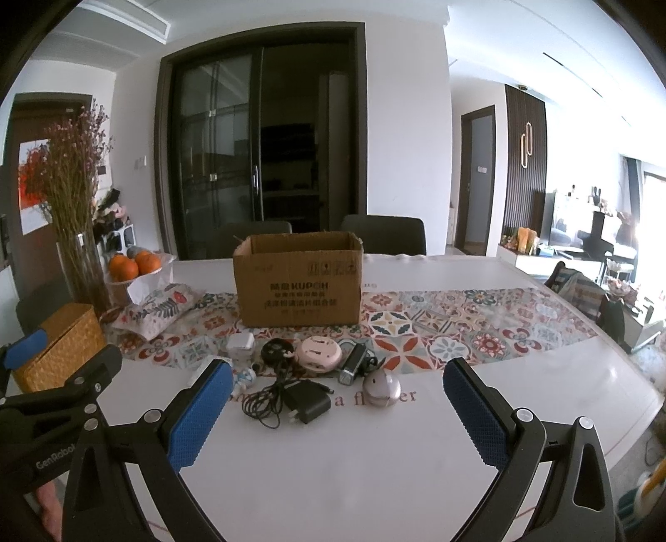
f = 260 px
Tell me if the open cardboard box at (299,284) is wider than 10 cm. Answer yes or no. yes
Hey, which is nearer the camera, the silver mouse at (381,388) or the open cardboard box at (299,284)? the silver mouse
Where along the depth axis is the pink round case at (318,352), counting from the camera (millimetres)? 372 mm
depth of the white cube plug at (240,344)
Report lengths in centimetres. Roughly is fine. 40 cm
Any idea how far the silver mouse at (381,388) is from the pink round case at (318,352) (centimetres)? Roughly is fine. 11 cm
